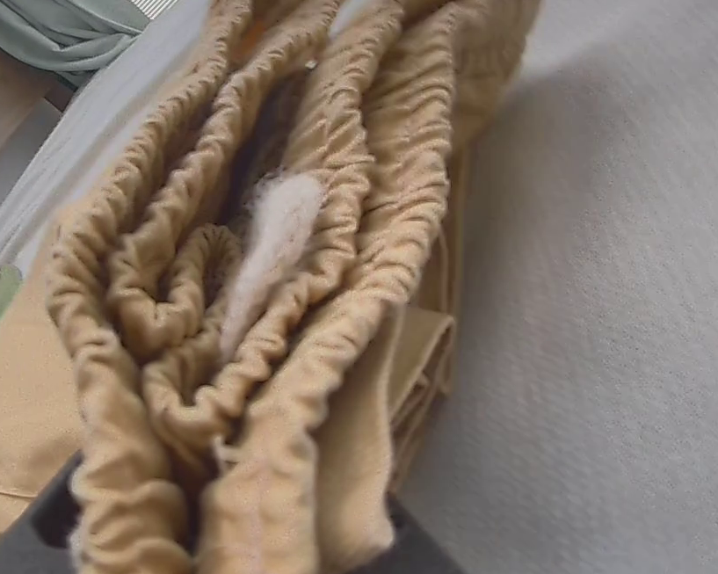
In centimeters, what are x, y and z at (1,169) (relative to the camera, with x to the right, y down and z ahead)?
(-85.7, -24.1, 85.3)

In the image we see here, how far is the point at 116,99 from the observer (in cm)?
56.9

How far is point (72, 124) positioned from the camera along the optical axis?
74.4cm

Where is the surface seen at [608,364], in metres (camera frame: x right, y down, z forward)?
(0.047, 0.016, 0.088)

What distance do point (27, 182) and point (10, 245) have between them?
0.369 metres

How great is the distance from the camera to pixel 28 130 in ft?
3.082

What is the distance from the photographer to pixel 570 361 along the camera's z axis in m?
0.101

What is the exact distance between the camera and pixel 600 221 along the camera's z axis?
0.104 meters

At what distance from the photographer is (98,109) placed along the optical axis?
0.623 m

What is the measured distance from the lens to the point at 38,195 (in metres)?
0.565

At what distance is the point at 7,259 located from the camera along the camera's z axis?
1.448ft

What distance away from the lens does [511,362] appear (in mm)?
113

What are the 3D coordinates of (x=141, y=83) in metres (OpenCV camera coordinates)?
(-0.278, -0.259, 0.505)
